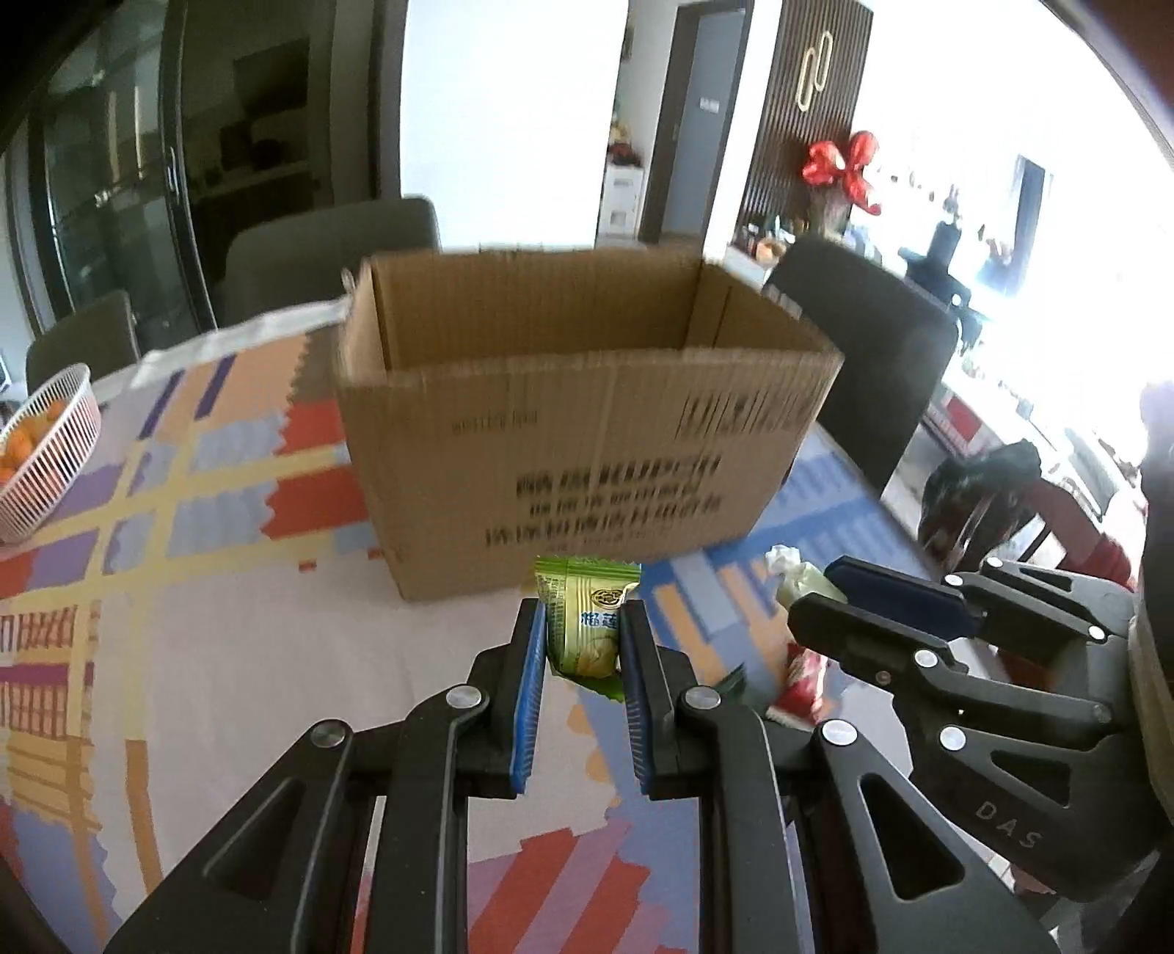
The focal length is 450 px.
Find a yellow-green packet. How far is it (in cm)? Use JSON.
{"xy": [580, 591], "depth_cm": 12.1}
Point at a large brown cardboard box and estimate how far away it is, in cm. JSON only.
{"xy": [605, 402], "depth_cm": 16.9}
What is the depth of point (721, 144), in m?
1.922
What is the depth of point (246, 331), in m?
0.446
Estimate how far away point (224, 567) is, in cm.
23.6
